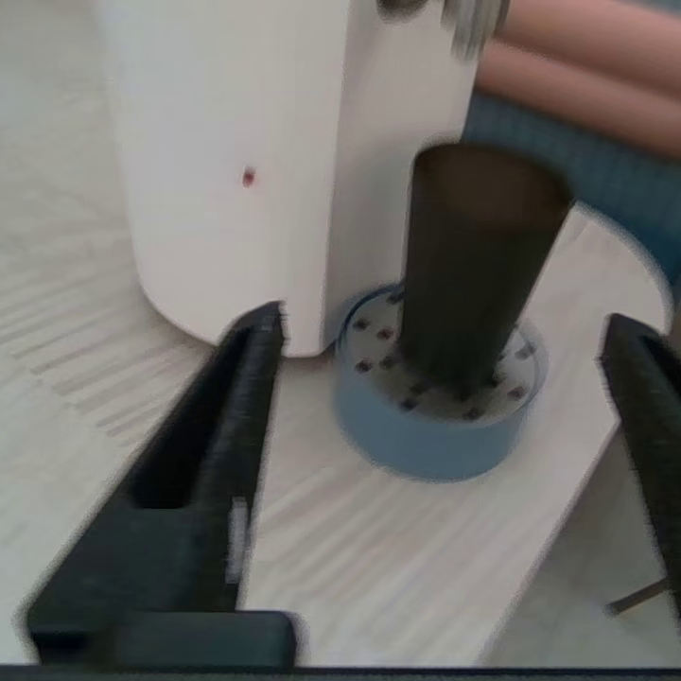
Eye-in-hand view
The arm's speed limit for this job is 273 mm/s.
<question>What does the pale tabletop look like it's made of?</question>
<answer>Light-coloured wood</answer>
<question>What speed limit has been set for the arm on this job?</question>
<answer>273 mm/s</answer>
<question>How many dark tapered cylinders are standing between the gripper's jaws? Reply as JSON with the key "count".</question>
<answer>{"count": 1}</answer>
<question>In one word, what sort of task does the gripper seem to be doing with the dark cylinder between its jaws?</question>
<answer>Grasping</answer>
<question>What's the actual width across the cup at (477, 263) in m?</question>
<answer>I'd say 0.064 meters.</answer>
